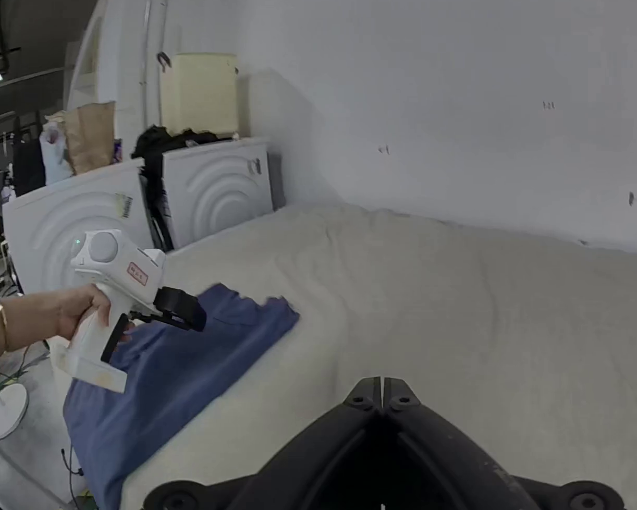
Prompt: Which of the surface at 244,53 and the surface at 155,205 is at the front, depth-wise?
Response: surface at 155,205

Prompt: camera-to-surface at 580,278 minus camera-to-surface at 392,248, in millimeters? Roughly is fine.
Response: -288

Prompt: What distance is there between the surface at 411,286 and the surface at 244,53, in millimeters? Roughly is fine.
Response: 1691

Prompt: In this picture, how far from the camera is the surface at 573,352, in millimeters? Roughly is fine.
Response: 324

